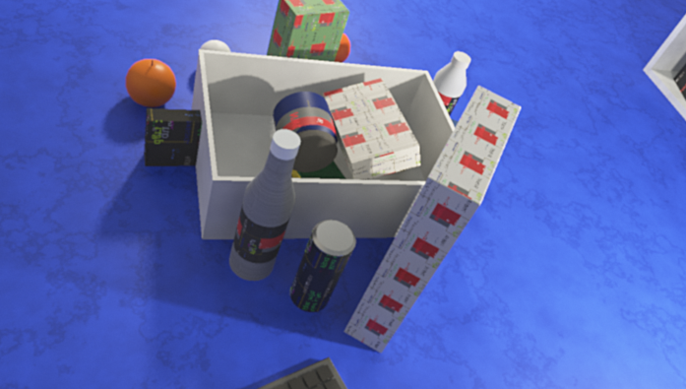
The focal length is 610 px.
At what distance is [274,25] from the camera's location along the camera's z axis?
101.9 centimetres

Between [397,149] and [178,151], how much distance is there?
31.2 centimetres

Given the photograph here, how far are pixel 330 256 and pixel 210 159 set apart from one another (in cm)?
20.1

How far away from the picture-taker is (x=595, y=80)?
1.424m

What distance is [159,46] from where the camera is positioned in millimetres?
1068

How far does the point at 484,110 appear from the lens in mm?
678

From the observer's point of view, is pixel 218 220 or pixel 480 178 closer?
pixel 480 178

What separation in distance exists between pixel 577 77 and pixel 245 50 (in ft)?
2.551

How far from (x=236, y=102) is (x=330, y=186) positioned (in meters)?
0.281

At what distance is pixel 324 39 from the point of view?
102.4 cm

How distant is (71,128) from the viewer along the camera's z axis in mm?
889

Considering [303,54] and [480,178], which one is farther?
[303,54]

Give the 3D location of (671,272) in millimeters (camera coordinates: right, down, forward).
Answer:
(562, 133, 1043)

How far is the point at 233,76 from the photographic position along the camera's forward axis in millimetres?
942

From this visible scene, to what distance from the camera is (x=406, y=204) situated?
2.831ft

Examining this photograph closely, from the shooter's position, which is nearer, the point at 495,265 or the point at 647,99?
the point at 495,265

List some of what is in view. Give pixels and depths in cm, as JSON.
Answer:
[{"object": "box", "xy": [371, 130], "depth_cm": 88.7}, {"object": "bottle", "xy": [266, 211], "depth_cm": 70.1}]

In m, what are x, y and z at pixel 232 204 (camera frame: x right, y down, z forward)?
(-0.141, 0.013, 0.781)
